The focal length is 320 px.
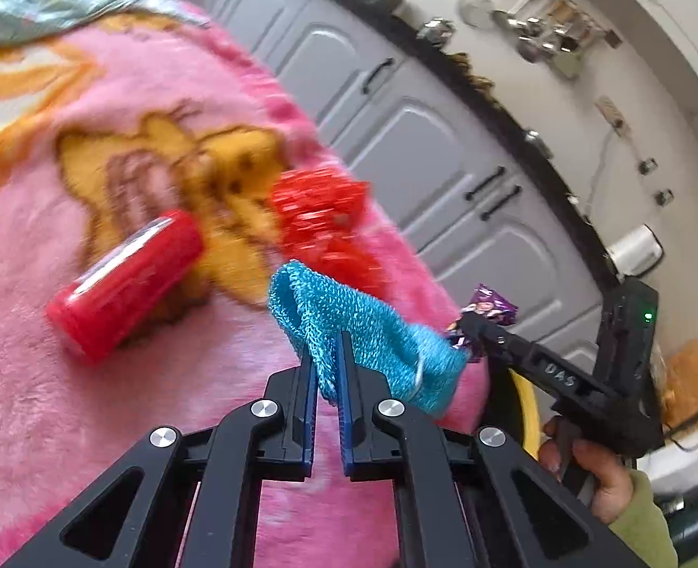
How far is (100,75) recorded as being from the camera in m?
0.182

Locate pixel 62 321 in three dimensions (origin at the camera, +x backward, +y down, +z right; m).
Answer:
(-0.090, 0.017, -0.112)

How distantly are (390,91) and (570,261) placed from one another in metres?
0.632

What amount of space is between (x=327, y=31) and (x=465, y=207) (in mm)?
652

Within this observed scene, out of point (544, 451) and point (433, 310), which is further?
point (433, 310)

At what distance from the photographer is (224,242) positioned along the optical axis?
0.197 meters

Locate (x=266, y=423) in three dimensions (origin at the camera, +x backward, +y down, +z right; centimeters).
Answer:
(-7.6, 3.6, -2.1)

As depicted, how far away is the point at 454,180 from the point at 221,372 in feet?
2.467

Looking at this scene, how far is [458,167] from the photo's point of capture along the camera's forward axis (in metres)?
0.738

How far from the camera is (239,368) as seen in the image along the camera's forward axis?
16.1cm

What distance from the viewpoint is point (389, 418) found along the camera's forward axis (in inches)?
3.18

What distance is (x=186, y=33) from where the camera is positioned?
12.02 inches

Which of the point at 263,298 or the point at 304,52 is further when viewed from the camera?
the point at 304,52

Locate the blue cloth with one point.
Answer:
(360,335)

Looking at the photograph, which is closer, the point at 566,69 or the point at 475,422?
the point at 475,422

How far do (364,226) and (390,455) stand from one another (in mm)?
261

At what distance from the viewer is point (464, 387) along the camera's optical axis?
0.278 metres

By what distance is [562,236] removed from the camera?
65.5 centimetres
